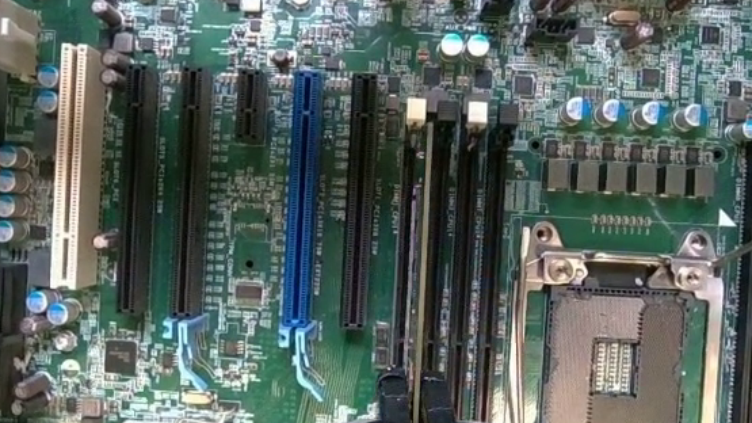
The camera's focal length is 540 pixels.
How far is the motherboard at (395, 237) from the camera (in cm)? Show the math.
Real size ≈ 27.2 cm
Edges: (3, 248), (737, 229)
Size in pixels = √((737 − 3)² + (248 − 229)²) = 734 px
Depth = focal length × real size ÷ size in pixels = 540 × 27.2 ÷ 734 = 20.0 cm
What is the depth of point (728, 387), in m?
0.193
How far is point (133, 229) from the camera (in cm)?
19.0
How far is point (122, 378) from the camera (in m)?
0.199
